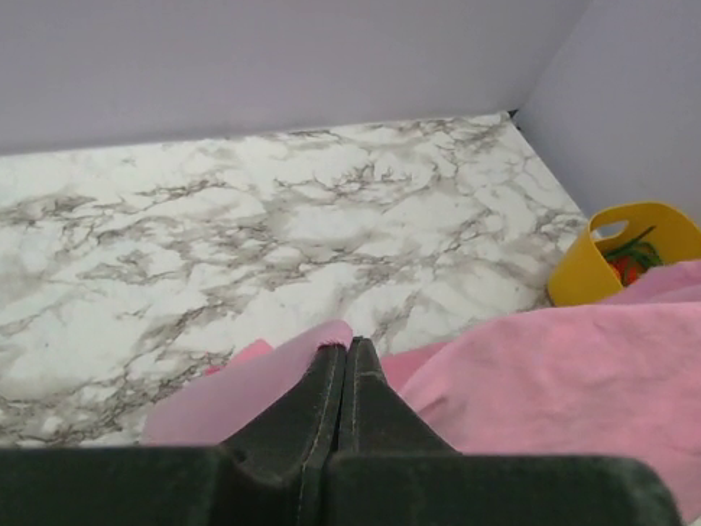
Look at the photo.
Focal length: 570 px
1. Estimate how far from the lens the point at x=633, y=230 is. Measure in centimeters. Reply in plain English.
Along the camera's viewing axis, the point at x=633, y=230 is 75.3 centimeters out.
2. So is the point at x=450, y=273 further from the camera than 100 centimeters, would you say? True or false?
false
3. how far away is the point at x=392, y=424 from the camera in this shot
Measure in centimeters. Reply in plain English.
The point at x=392, y=424 is at a depth of 8.7 centimeters.
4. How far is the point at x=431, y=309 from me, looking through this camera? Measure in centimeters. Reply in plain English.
The distance between the lens and the point at x=431, y=309 is 66.1 centimeters.
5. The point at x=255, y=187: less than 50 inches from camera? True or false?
true
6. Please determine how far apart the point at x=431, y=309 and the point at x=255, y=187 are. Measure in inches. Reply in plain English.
The distance of the point at x=431, y=309 from the point at x=255, y=187 is about 10.1 inches.
